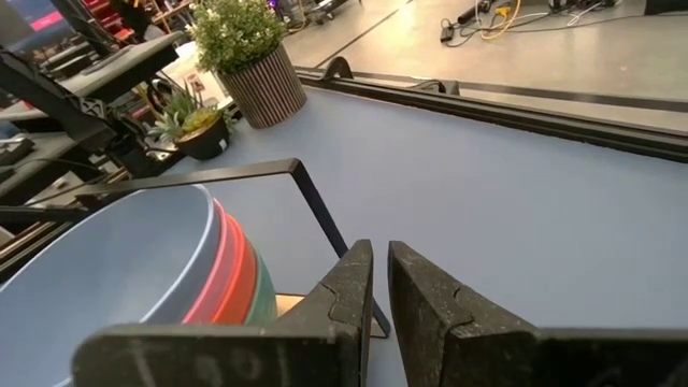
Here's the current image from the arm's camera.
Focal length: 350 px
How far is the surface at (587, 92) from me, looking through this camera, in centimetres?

174.2 centimetres

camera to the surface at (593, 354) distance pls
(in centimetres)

3.4 centimetres

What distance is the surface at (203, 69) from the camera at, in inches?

24.2 inches

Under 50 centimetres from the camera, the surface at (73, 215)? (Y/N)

N

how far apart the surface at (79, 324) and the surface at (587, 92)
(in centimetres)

213.8 centimetres

